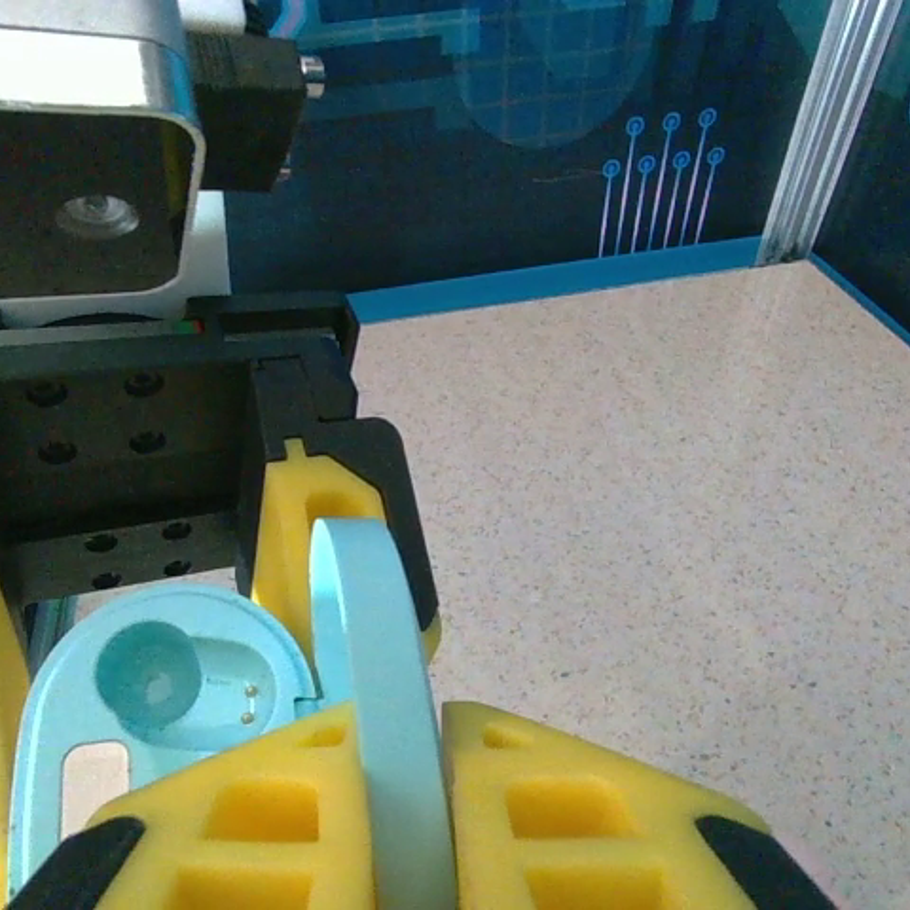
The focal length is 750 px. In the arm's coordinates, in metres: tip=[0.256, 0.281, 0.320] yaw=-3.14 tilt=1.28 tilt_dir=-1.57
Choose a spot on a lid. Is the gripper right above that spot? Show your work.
Lid: pixel (364, 645)
Where the gripper would land: (415, 738)
Gap right in the picture ≈ -0.005 m
Gap up in the picture ≈ -0.001 m
Picture right, in the arm's axes = (cos(yaw), sin(yaw)) = (cos(-3.14), sin(-3.14)) = (-1.000, -0.002)
Picture up, in the arm's axes = (-sin(yaw), cos(yaw)) = (0.002, -1.000)
Move = gap right × picture right + gap up × picture up = -0.005 × (-1.000, -0.002) + (-0.001) × (0.002, -1.000) = (0.005, 0.001) m
Target = tip + move = (0.256, 0.281) + (0.005, 0.001) = (0.261, 0.282) m
Distance to move = √(0.005² + 0.001²) = 0.005 m
Lined up (within 0.02 m)? 0.005 < 0.02, so yes
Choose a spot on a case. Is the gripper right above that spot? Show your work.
Case: pixel (158, 694)
Where the gripper would land: (415, 738)
Gap right in the picture ≈ -0.037 m
Gap up in the picture ≈ 0.011 m
Picture right, in the arm's axes = (cos(yaw), sin(yaw)) = (cos(-3.14), sin(-3.14)) = (-1.000, -0.002)
Picture up, in the arm's axes = (-sin(yaw), cos(yaw)) = (0.002, -1.000)
Move = gap right × picture right + gap up × picture up = -0.037 × (-1.000, -0.002) + 0.011 × (0.002, -1.000) = (0.037, -0.011) m
Target = tip + move = (0.256, 0.281) + (0.037, -0.011) = (0.293, 0.270) m
Distance to move = √(0.037² + (-0.011)²) = 0.039 m
Lined up (within 0.02 m)? 0.039 ≥ 0.02, so no
